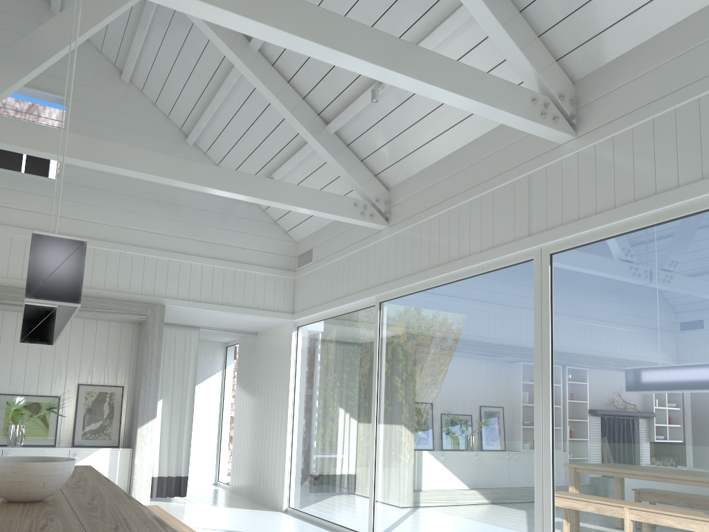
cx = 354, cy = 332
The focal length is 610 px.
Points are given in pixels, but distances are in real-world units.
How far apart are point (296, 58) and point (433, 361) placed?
292 centimetres

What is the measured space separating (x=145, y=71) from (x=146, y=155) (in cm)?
256

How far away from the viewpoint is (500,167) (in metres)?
4.67

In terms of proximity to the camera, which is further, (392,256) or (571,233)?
(392,256)

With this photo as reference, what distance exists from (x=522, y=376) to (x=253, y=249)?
449cm

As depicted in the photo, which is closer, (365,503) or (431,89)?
(431,89)

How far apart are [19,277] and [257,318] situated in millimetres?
2712

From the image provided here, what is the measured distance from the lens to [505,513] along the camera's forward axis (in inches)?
170

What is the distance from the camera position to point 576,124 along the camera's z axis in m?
4.05

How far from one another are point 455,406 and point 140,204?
452cm

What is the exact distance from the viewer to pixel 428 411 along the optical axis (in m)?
5.22

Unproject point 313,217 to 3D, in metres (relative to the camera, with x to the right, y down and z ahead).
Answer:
(-0.49, -1.39, 7.36)

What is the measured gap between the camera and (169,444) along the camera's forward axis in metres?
8.29

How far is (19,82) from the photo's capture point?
4.57 metres

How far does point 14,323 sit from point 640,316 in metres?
6.26

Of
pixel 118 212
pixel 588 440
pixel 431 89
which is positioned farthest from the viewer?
pixel 118 212

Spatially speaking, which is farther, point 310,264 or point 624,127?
point 310,264

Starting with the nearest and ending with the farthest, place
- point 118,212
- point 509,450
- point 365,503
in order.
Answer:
point 509,450
point 365,503
point 118,212

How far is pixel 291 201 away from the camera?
18.2 ft

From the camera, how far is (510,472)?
4305 millimetres

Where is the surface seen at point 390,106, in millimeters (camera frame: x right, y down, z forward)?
(305, -1937, 5218)

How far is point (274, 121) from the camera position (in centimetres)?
630

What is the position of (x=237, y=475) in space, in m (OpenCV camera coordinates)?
(-1.78, 2.16, 9.27)
